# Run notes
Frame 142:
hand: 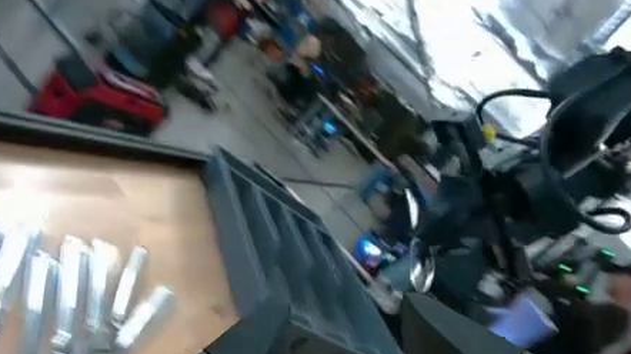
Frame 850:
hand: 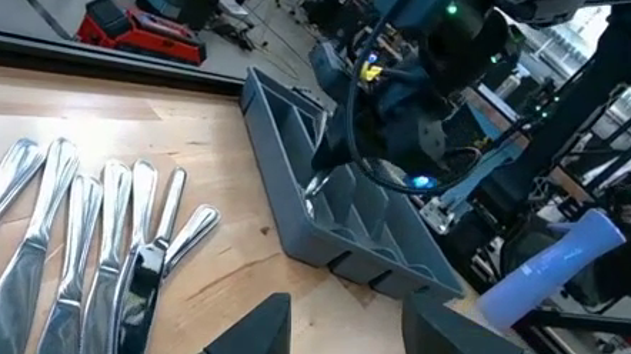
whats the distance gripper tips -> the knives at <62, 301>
Around 17.2 cm, I'd say.
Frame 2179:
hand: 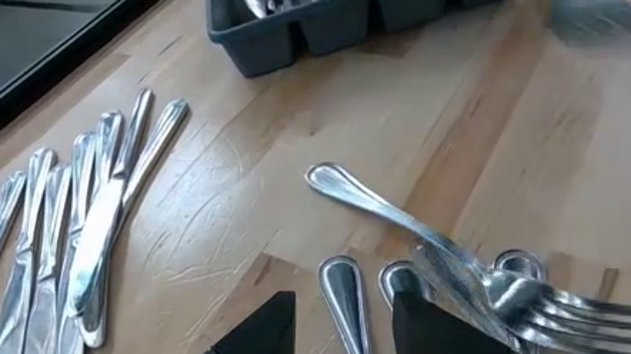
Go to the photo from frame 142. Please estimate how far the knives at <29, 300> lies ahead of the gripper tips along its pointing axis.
I'd say 13.8 cm.
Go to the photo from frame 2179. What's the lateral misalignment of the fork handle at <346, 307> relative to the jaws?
Estimate: 1.0 cm right.
